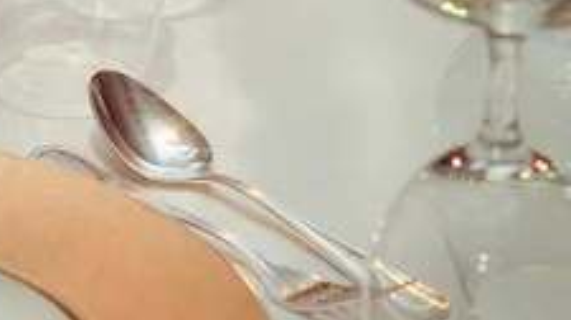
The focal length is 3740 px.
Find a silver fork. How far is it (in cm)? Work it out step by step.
Pixel: (262, 267)
Edges: (34, 148), (343, 306)
Span in pixels = √((343 - 34)² + (306 - 148)²) = 347 px
Actual span ≈ 11.6 cm
Depth = focal length · actual span / span in pixels = 3740 · 11.6 / 347 = 125.0 cm
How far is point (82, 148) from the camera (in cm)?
132.7
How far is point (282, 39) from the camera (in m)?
1.417
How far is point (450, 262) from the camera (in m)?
1.160
